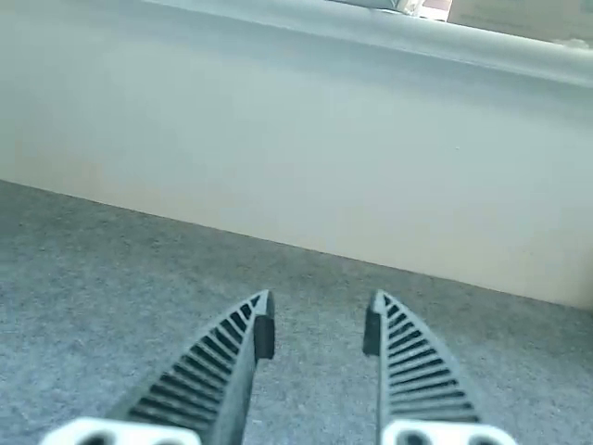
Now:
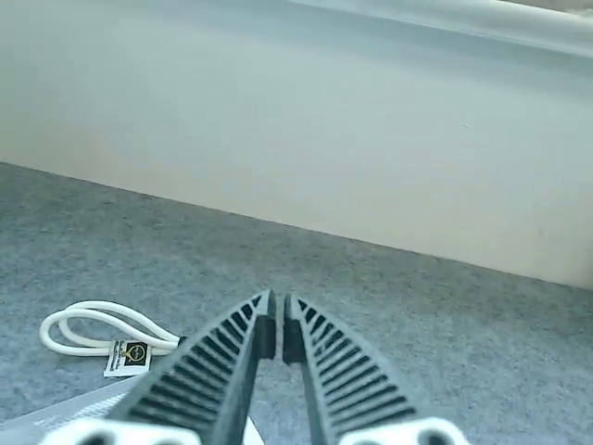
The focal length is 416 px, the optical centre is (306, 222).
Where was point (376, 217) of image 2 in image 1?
[371, 236]
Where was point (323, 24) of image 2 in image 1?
[319, 51]
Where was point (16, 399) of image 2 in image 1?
[13, 418]
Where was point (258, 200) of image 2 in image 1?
[255, 219]
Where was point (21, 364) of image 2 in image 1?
[19, 383]
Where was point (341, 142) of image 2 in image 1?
[336, 163]
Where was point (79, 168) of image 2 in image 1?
[78, 187]
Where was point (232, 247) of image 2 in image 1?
[228, 265]
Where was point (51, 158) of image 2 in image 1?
[51, 176]
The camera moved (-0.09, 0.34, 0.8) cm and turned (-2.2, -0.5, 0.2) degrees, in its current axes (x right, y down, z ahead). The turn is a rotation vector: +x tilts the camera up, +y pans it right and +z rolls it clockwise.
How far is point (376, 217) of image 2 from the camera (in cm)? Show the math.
Match in image 1: (371, 236)
Lens distortion: small
Without the rotation = (371, 236) rotated by (2.2, 0.5, -0.2) degrees = (375, 220)
Parallax in y = 220 − 217 = 3 px, too small to triangulate
Depth ≈ 49.7 cm
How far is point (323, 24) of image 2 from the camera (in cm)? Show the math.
Match in image 1: (319, 51)
Lens distortion: small
Without the rotation = (319, 51) rotated by (2.2, 0.5, -0.2) degrees = (322, 32)
Parallax in y = 32 − 24 = 8 px, too small to triangulate
Depth ≈ 40.7 cm
